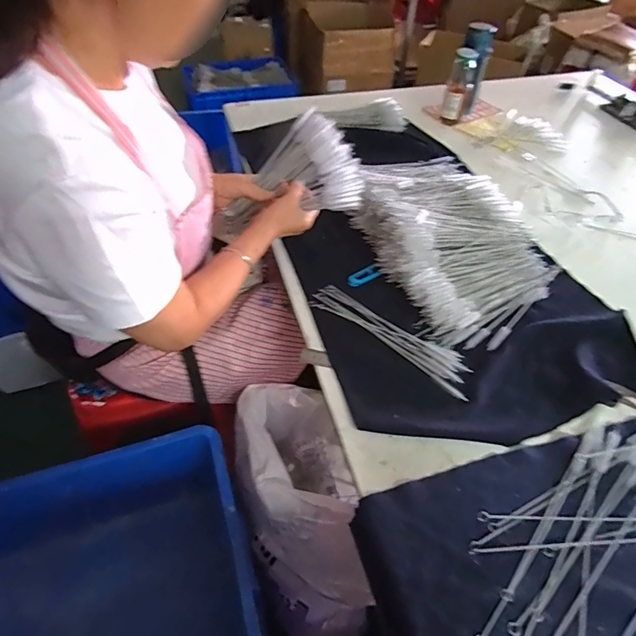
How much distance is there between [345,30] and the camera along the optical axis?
6.647 feet

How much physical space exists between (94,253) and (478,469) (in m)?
0.487

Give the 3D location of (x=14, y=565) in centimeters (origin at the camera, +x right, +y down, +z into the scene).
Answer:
(-53.5, 43.6, 75.5)

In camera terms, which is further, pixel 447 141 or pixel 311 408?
pixel 447 141

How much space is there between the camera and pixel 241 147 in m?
1.053

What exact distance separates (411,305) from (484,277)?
0.132m

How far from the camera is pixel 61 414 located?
126.3 cm

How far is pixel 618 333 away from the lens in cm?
65.0

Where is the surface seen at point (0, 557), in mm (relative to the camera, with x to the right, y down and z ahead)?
(-551, 416, 745)

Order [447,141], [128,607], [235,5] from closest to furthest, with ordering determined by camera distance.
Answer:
[128,607], [447,141], [235,5]

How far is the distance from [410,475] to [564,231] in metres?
0.580

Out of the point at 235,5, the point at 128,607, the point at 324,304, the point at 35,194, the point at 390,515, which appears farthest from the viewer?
the point at 235,5

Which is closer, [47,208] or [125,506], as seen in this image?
[47,208]

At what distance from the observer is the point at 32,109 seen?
1.193ft

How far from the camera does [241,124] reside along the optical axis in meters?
1.090

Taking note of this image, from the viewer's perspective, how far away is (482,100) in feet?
3.904

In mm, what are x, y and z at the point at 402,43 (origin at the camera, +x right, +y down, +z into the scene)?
(436, -1416, 2210)

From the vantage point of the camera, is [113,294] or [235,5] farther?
[235,5]

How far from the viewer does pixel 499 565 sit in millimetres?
449

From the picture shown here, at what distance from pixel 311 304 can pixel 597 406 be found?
42.6cm

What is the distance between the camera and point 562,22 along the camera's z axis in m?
2.197

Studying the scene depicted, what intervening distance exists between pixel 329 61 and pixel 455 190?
66.53 inches

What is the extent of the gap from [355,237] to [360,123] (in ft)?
1.318
